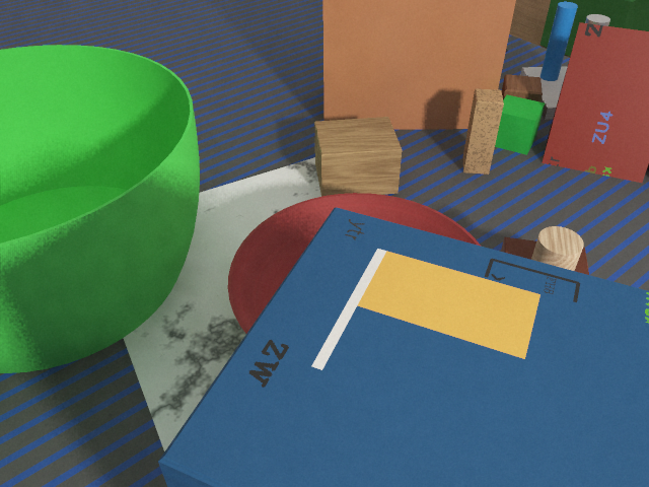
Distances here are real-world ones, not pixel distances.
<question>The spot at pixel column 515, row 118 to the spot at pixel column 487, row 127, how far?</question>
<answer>48 mm</answer>
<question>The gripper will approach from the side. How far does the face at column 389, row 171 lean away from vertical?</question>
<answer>0°</answer>
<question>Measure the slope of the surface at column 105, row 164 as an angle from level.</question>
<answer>70°</answer>
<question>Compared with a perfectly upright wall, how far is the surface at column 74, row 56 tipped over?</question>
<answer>1°</answer>
